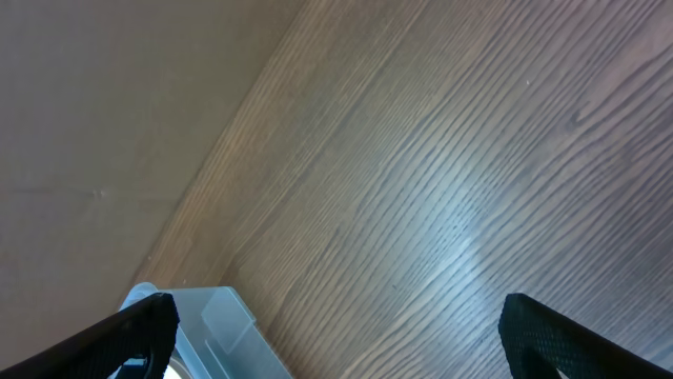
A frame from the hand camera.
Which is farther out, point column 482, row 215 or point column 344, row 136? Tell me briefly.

Point column 344, row 136 is the farther one.

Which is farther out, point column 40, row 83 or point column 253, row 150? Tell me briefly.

Point column 253, row 150 is the farther one.

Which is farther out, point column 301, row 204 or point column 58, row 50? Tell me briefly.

Point column 301, row 204 is the farther one.

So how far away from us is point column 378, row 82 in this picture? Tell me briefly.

I'd say 41.8 cm.

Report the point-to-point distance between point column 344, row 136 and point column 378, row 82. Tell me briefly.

7.7 cm

